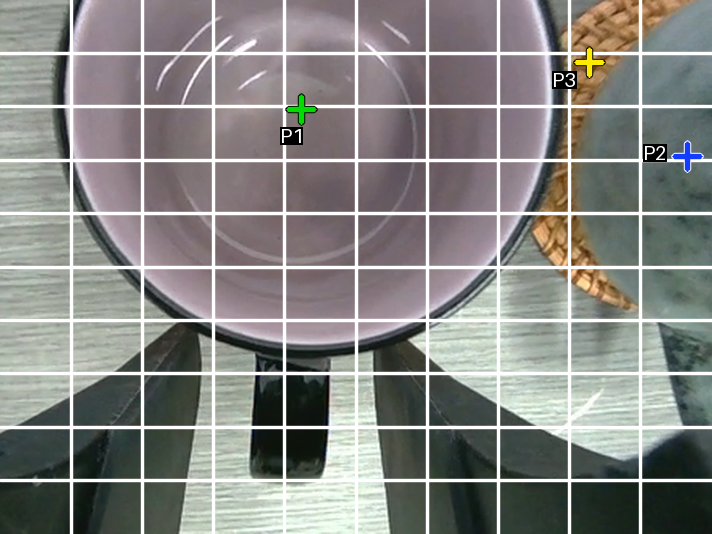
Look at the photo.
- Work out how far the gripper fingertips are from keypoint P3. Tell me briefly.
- I estimate 0.134 meters.
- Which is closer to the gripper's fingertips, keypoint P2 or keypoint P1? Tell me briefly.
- Pretty sure it's keypoint P1.
